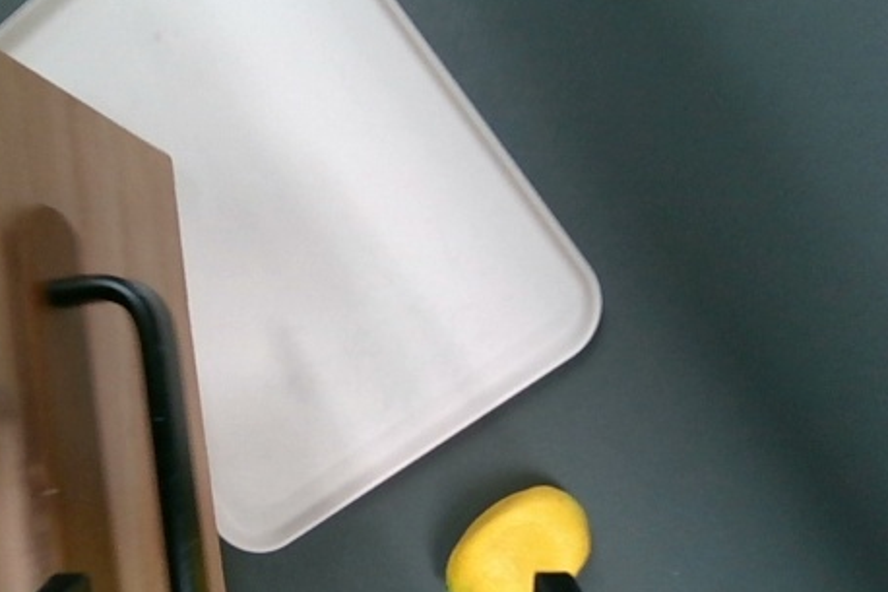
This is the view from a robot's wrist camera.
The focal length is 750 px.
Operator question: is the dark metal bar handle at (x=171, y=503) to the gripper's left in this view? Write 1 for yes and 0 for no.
1
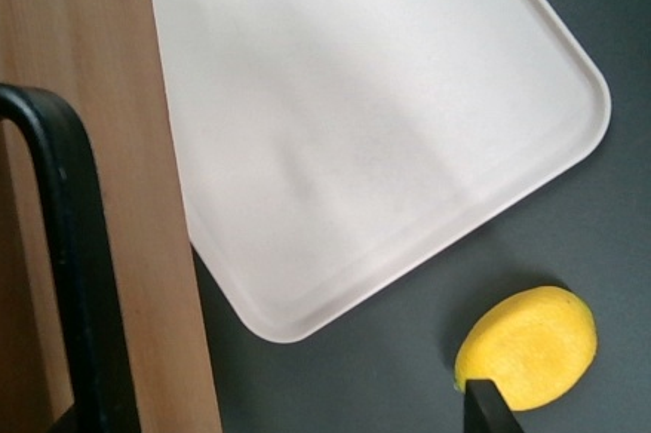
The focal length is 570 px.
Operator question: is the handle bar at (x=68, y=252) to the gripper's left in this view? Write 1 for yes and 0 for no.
1
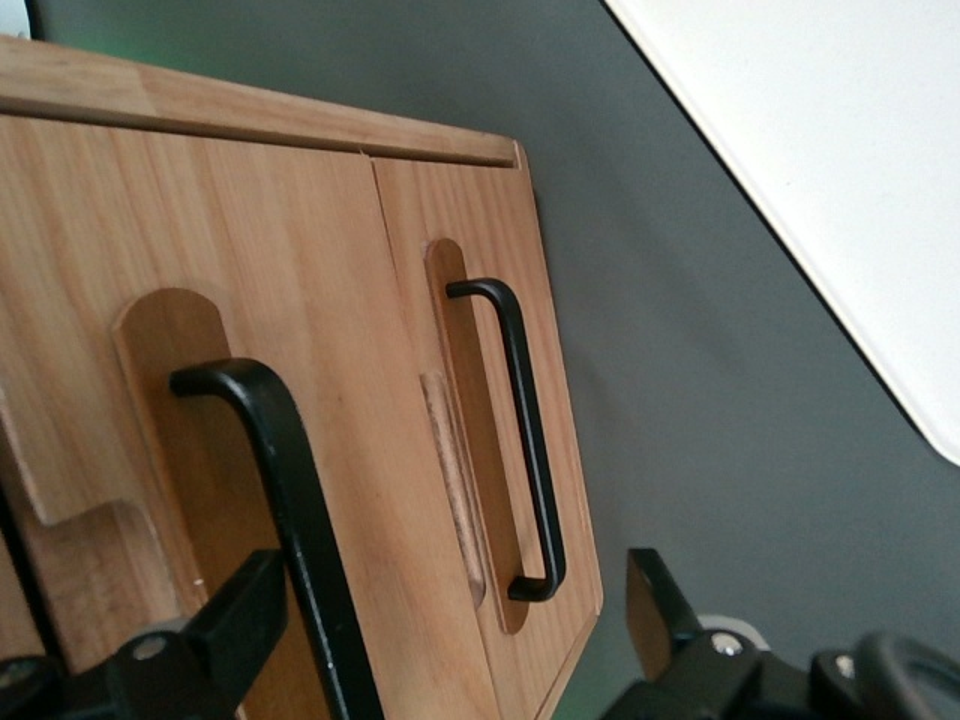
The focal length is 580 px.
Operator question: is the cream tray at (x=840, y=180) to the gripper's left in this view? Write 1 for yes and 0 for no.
0
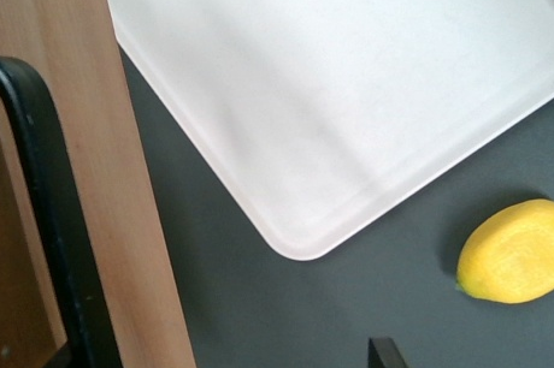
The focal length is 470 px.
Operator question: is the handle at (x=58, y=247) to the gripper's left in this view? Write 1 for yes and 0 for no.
1
